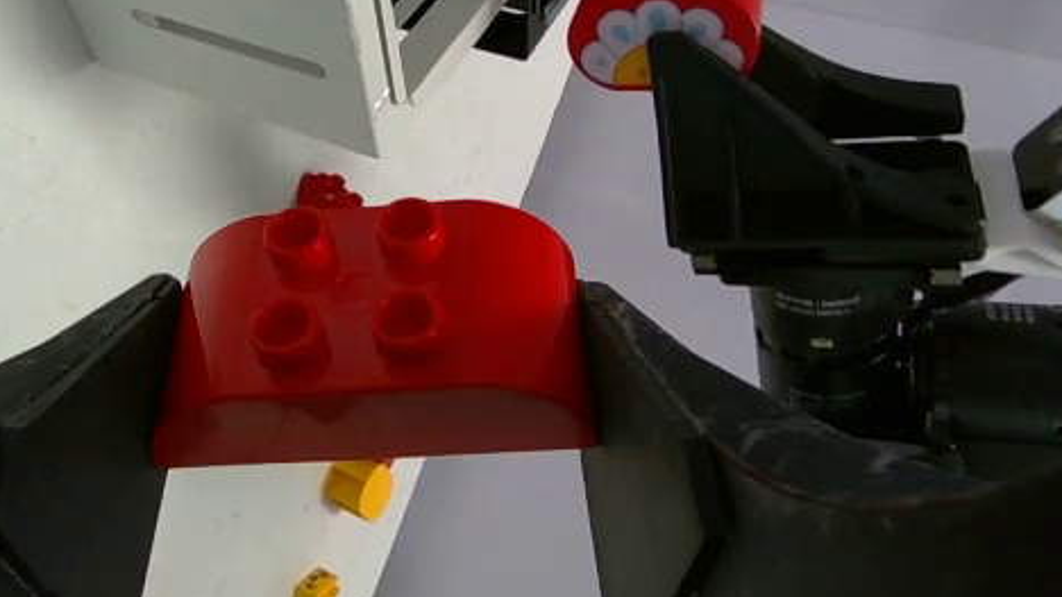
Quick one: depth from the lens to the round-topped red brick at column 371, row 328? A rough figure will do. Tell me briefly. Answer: Roughly 12 centimetres.
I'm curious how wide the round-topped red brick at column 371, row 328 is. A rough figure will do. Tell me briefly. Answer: Somewhere near 3 centimetres.
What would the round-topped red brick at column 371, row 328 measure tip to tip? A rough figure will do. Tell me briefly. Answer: Maybe 6 centimetres.
